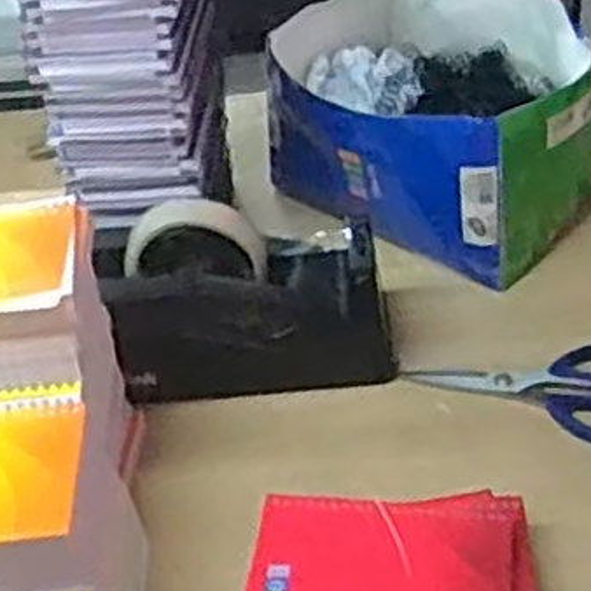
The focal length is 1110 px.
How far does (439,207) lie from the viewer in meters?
0.771

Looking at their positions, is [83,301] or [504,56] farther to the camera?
[504,56]

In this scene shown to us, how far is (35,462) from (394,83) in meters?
0.447

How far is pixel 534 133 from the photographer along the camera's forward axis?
74.6 centimetres

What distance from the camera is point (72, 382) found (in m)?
0.601

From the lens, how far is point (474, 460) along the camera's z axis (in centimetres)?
68.5

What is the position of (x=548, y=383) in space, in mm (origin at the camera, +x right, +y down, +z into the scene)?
(165, 57, 724)

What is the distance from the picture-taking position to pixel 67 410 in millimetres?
593

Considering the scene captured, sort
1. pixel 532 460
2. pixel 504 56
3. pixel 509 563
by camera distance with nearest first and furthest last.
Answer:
pixel 509 563, pixel 532 460, pixel 504 56

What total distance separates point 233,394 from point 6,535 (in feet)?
0.734

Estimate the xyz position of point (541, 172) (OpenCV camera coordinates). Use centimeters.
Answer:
(17.3, -8.7, 76.7)

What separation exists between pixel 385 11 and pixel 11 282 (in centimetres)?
46.6

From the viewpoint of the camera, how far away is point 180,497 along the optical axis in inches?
27.49

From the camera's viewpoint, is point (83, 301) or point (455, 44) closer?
point (83, 301)

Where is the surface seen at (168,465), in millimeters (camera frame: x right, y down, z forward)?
(-78, 104, 709)

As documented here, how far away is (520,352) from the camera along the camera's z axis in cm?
76.8

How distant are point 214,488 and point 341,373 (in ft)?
0.355

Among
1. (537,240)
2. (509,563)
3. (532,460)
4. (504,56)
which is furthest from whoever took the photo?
(504,56)

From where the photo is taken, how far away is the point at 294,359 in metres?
0.728

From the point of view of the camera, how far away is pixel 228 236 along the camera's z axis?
71.3 cm

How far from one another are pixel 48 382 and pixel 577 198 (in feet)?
1.466

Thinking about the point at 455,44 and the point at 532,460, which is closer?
the point at 532,460

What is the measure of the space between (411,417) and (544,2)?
1.208 ft
